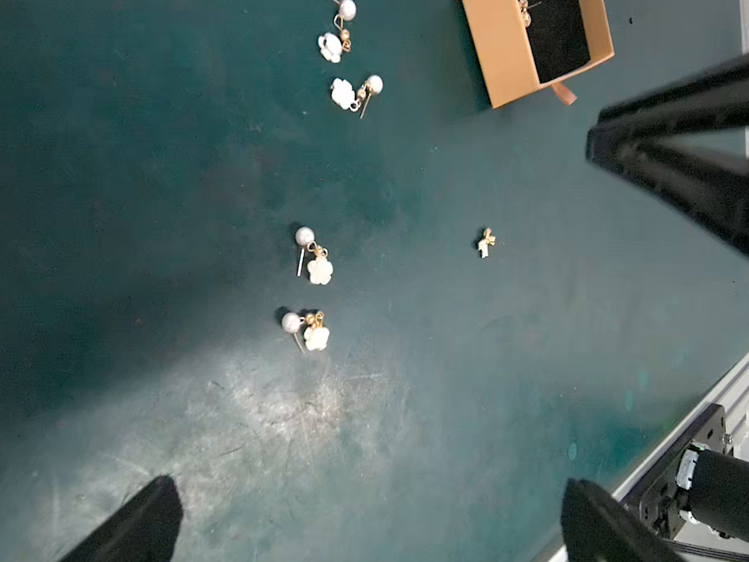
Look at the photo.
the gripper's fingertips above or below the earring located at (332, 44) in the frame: below
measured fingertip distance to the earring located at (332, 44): 16.7 cm
